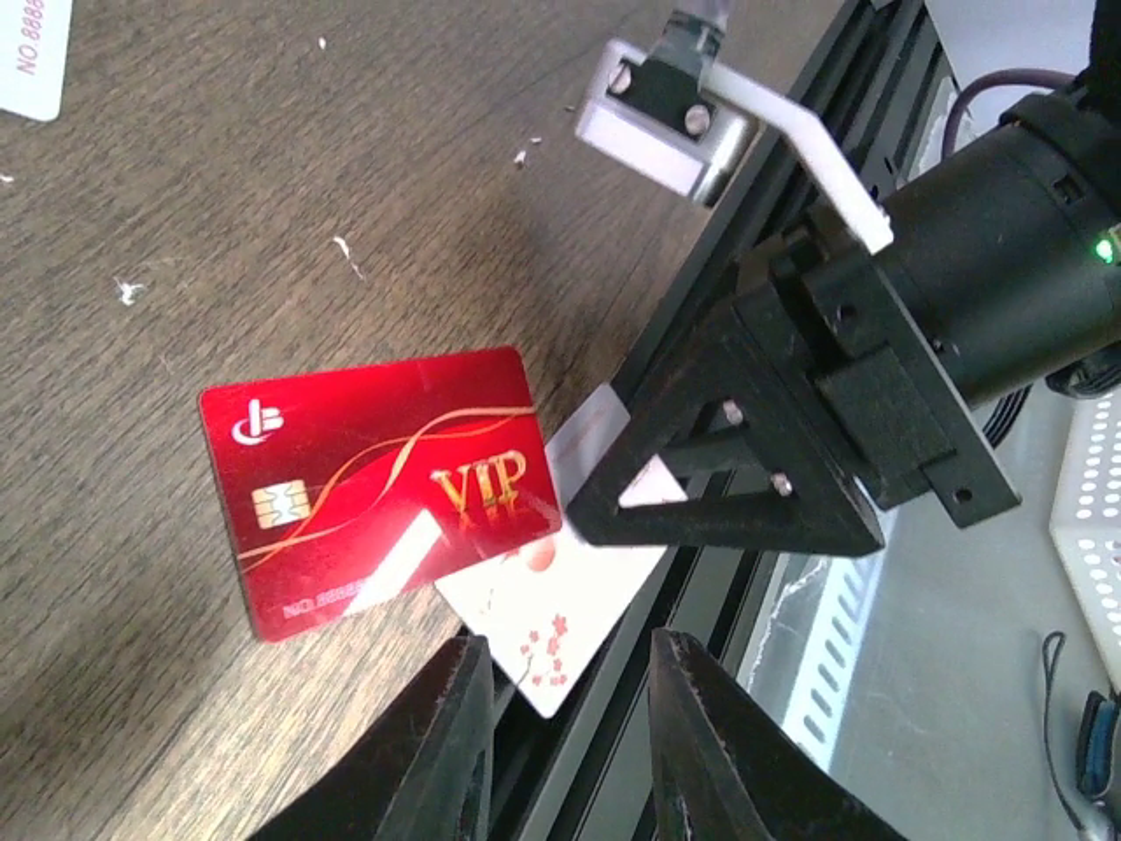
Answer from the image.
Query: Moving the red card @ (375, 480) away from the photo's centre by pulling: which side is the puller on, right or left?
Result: Left.
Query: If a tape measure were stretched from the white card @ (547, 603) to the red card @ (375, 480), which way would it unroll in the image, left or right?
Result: Left.
